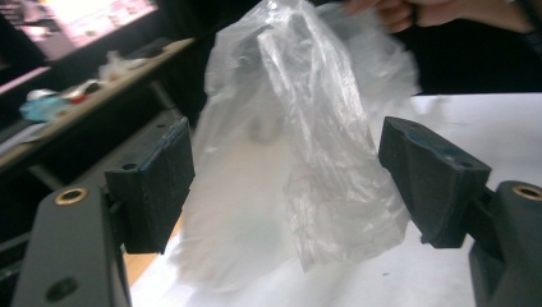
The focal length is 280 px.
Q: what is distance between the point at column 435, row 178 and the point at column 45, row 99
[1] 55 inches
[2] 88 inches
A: 1
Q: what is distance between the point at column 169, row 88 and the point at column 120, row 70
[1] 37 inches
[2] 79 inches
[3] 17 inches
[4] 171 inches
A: 1
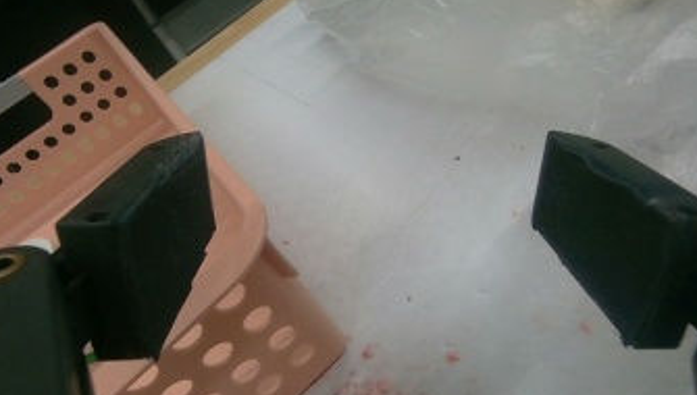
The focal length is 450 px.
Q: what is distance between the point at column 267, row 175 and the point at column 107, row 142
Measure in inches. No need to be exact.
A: 6 inches
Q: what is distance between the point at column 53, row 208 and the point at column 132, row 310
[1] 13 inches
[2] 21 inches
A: 1
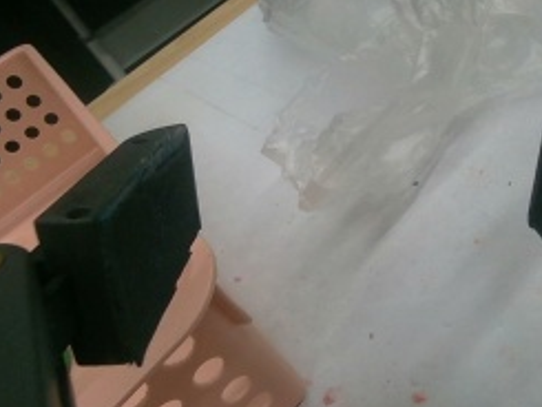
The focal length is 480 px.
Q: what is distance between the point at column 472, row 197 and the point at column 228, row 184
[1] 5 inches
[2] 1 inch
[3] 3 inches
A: 1
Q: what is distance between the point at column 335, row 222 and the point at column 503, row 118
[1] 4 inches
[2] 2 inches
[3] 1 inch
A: 1
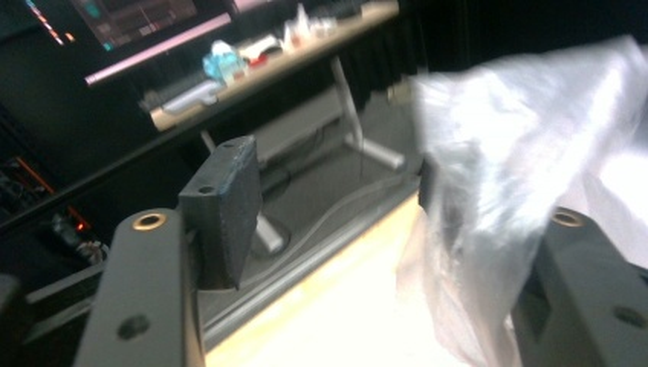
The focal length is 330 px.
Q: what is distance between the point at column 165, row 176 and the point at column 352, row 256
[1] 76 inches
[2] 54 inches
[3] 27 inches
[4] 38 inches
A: 2
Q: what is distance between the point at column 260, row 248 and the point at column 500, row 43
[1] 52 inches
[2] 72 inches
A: 1
